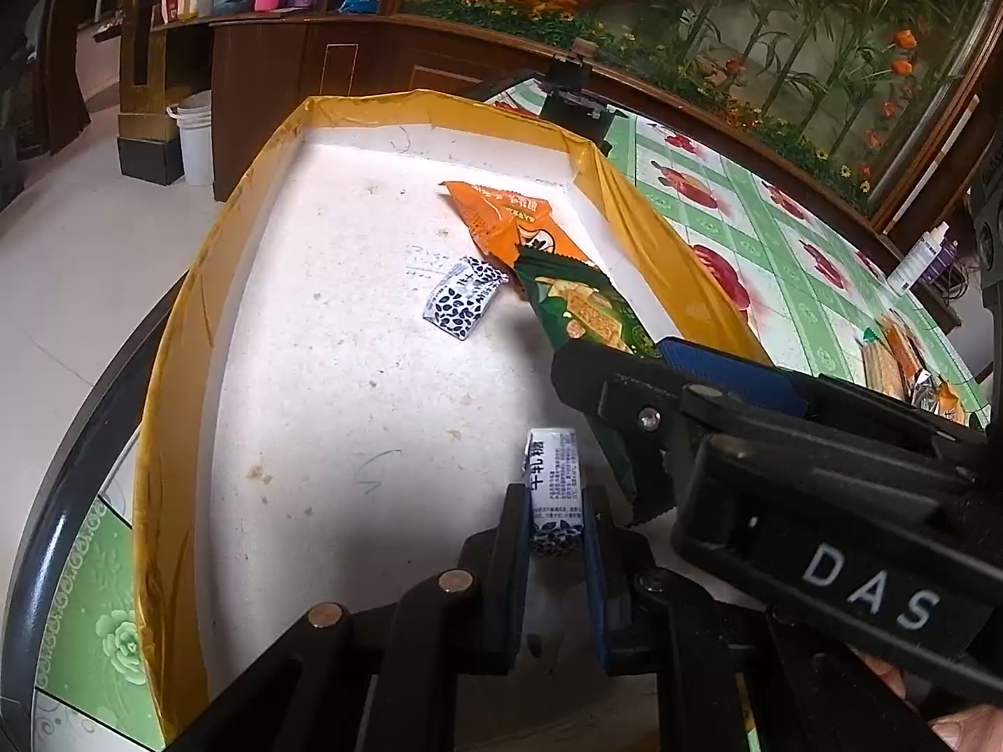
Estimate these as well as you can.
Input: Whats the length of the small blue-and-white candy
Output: 1.5 in
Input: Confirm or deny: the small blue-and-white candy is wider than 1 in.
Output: no
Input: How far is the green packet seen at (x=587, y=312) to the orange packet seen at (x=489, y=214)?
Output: 3.6 in
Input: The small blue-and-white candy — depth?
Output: 4.7 in
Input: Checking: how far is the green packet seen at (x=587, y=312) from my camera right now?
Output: 5.4 in
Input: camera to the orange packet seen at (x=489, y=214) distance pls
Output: 7.6 in
